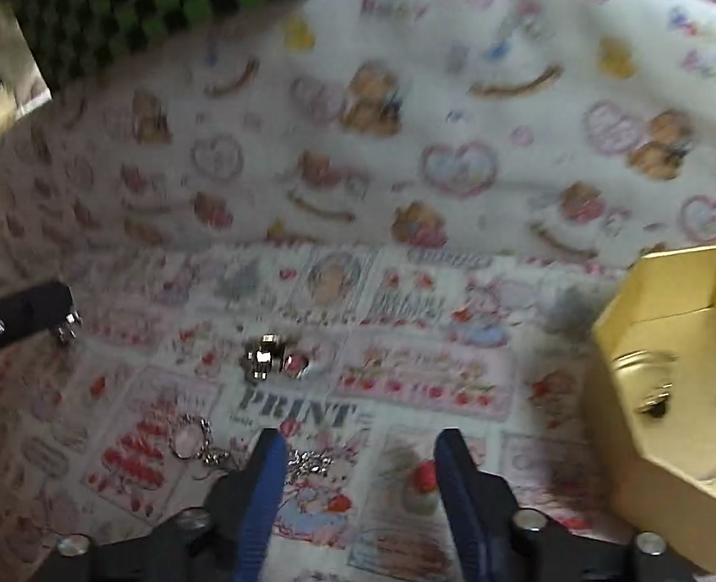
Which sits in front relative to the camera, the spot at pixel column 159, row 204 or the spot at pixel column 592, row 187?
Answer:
Closer: the spot at pixel column 592, row 187
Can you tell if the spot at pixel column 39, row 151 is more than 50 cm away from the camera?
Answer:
no
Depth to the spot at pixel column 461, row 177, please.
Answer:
18.9 cm from the camera.
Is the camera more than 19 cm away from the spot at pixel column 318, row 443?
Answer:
no
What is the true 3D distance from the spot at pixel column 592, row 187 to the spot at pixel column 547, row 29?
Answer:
I get 7.6 cm.
